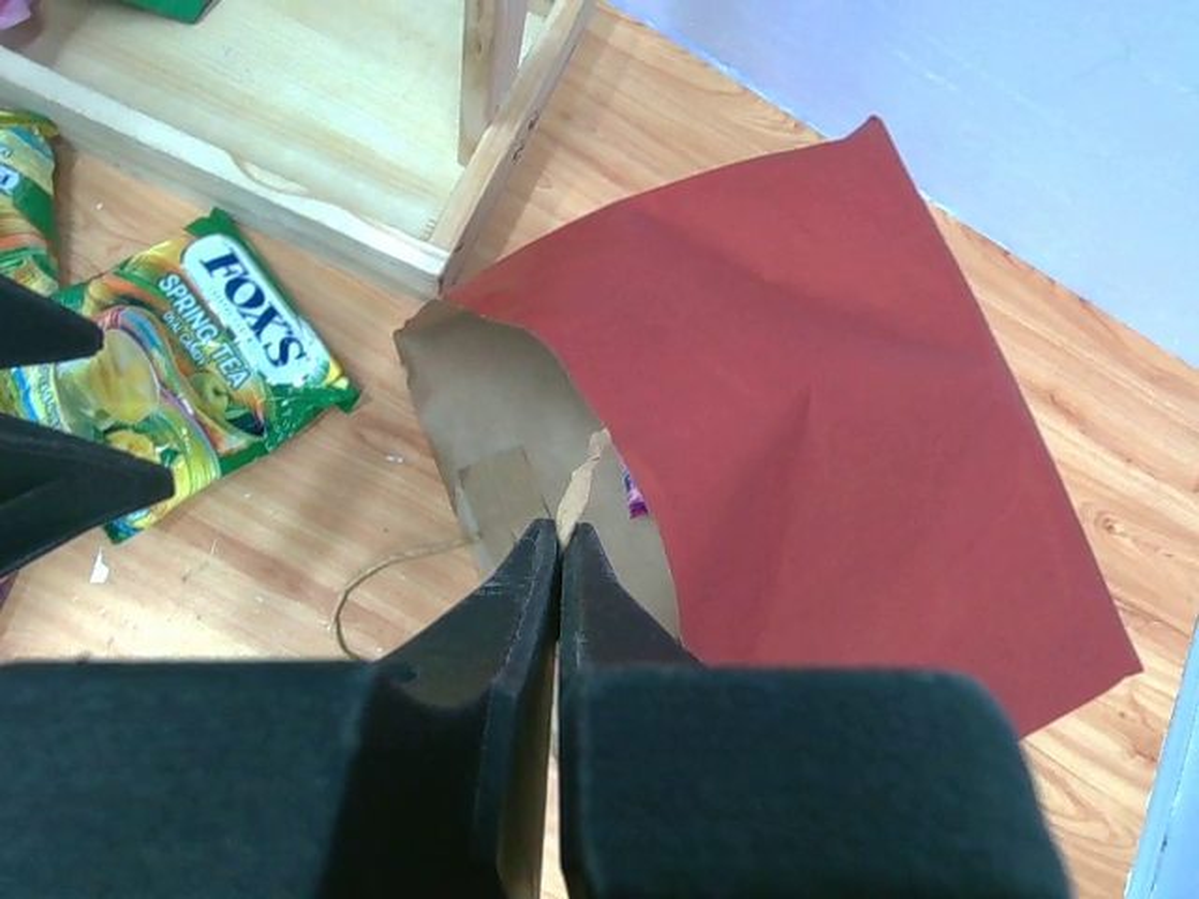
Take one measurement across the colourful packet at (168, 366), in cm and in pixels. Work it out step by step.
Actual size ≈ 12.5 cm
Edges: (112, 269), (230, 472)
Apparent size = √((230 - 112)² + (472 - 269)²) = 235 px
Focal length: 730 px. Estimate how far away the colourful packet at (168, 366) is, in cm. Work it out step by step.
Depth = focal length · actual size / apparent size = 730 · 12.5 / 235 = 38.8 cm
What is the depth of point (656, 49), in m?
0.507
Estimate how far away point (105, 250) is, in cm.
41.0
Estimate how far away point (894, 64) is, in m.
0.448
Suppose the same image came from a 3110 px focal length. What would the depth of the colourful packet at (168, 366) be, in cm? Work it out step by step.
Depth = focal length · actual size / apparent size = 3110 · 12.5 / 235 = 165.4 cm
